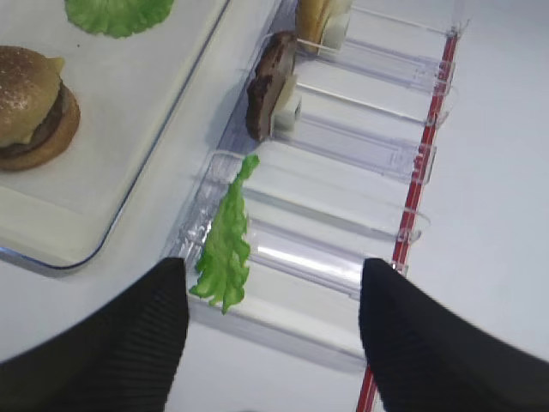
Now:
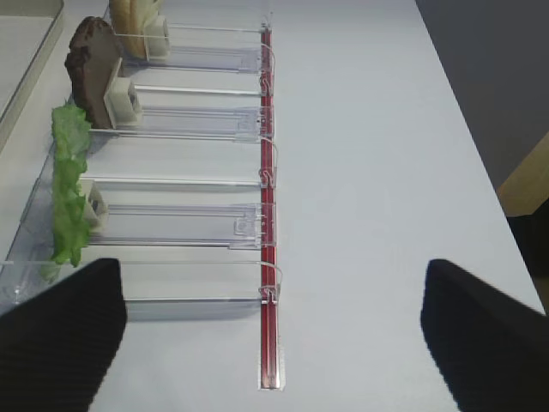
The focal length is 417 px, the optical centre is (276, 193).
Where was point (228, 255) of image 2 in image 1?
[347, 308]
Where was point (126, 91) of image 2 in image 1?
[294, 111]
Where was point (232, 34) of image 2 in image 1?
[415, 32]
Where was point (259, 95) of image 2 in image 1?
[423, 124]
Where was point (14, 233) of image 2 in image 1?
[169, 225]
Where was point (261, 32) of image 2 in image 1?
[447, 35]
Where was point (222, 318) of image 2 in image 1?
[328, 370]
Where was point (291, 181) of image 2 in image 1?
[429, 243]
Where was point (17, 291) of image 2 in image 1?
hidden
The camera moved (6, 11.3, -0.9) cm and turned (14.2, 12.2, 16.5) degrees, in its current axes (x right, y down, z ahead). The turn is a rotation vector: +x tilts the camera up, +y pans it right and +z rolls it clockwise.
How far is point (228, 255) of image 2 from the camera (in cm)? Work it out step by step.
Same point in image 1: (347, 308)
Lens distortion: small
Without the rotation = (347, 308) rotated by (-14.2, -12.2, -16.5) degrees = (308, 410)
Parallax in y = 410 - 255 = 155 px
Pixels from centre = 410 - 193 = 217 px
Depth = (focal length * move down - pixels from centre * move ahead) / parallax = (417 * 11.3 - 217 * (-0.9)) / 155 = (4712.1 - (-195.3)) / 155 = 4907.4 / 155 = 31.7 cm
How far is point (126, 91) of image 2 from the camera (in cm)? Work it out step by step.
Same point in image 1: (294, 111)
Lens distortion: small
Without the rotation = (294, 111) rotated by (-14.2, -12.2, -16.5) degrees = (196, 225)
Parallax in y = 225 - 91 = 134 px
Pixels from centre = 225 - 193 = 32 px
Depth = (focal length * move down - pixels from centre * move ahead) / parallax = (417 * 11.3 - 32 * (-0.9)) / 134 = (4712.1 - (-28.8)) / 134 = 4740.9 / 134 = 35.4 cm
